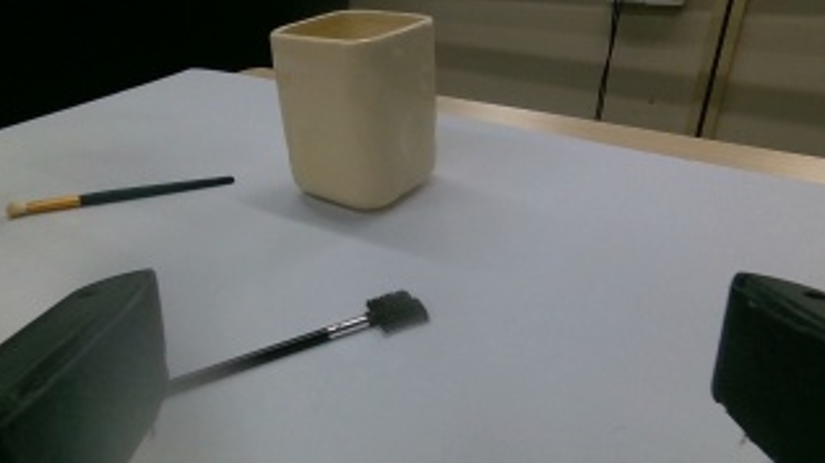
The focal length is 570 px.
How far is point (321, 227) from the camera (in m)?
0.361
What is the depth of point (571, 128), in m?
0.528
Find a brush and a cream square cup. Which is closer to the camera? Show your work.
Brush: pixel (394, 310), depth ~ 28.2 cm
Cream square cup: pixel (355, 53), depth ~ 31.1 cm
Compare the depths: 28.2 < 31.1
Answer: brush
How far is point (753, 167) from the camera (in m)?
0.438
